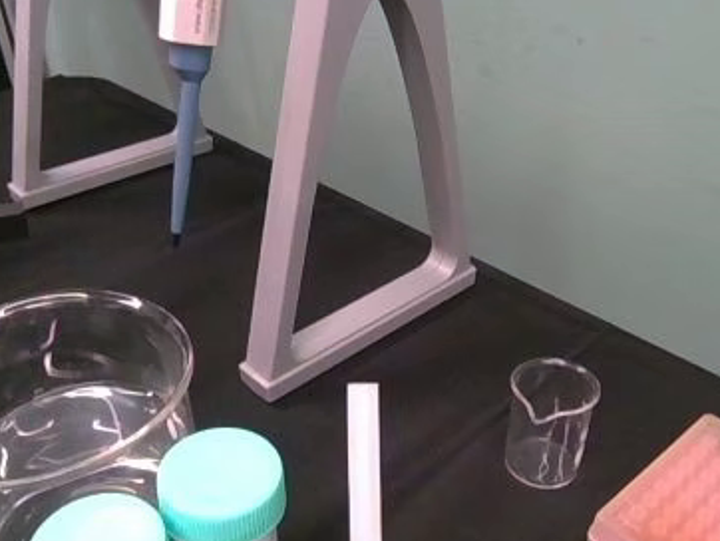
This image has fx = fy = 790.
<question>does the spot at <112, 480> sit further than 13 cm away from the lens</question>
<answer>yes</answer>
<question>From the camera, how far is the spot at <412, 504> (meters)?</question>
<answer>about 0.351 m</answer>
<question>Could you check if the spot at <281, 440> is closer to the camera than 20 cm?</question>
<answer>no</answer>
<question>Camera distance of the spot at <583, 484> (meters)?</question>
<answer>about 0.359 m</answer>
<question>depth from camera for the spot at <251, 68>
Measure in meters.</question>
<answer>about 1.058 m</answer>
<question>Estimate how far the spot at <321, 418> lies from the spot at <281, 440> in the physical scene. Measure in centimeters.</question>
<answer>about 2.4 cm</answer>
